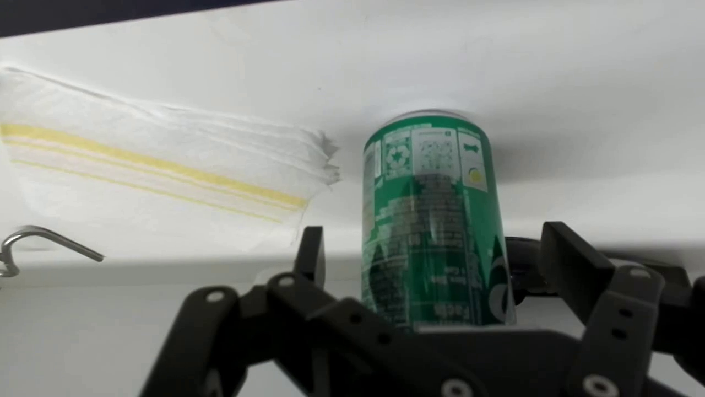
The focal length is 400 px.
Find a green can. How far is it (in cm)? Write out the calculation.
Pixel: (432, 209)
Endpoints: (361, 222), (500, 215)
Apparent size = √((500 − 361)² + (222 − 215)²) = 139 px
Real size ≈ 5.5 cm
Depth = focal length × real size ÷ apparent size = 400 × 5.5 ÷ 139 = 15.8 cm
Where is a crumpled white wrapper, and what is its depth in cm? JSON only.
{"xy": [148, 171], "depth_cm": 21.4}
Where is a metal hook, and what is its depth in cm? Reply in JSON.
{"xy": [55, 237], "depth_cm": 30.8}
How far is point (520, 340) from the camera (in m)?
0.090
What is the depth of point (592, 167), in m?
0.204
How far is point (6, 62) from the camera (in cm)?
14.7
